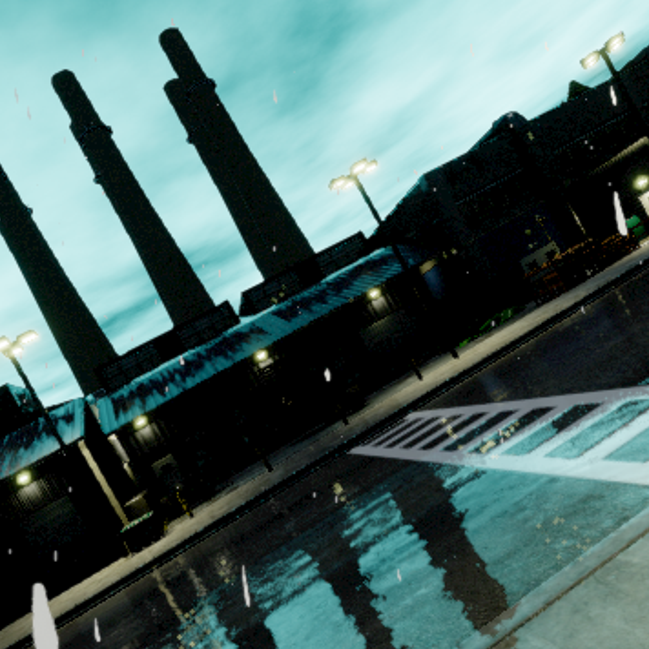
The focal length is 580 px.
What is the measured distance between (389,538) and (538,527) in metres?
3.07

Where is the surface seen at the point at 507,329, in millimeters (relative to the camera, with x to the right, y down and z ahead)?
(8621, 431, 27868)

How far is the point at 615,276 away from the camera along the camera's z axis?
25194mm

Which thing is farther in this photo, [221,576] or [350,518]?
[221,576]

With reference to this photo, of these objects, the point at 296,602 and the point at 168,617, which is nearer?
the point at 296,602

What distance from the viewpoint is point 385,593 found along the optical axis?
7.51m

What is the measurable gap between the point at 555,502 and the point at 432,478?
164 inches

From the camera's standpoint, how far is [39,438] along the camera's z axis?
2806cm

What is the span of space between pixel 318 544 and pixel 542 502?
5127 mm

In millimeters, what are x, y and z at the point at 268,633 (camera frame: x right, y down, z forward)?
(-829, 4641, 8232)

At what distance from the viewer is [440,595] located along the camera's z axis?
263 inches

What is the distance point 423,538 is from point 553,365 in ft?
28.9

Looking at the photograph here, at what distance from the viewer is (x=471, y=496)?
9379 mm

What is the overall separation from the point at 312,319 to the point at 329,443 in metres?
14.0

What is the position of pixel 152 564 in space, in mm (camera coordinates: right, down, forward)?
(-5707, 8030, 18438)

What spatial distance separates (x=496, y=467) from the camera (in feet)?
33.2

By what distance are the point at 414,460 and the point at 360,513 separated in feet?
8.16

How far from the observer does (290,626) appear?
807 centimetres

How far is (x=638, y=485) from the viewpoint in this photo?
22.3ft

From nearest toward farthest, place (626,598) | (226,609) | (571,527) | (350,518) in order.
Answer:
1. (626,598)
2. (571,527)
3. (226,609)
4. (350,518)

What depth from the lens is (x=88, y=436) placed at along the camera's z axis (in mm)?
31584

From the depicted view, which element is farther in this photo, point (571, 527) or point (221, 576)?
point (221, 576)

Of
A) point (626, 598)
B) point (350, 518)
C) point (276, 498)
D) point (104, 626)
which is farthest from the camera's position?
point (276, 498)
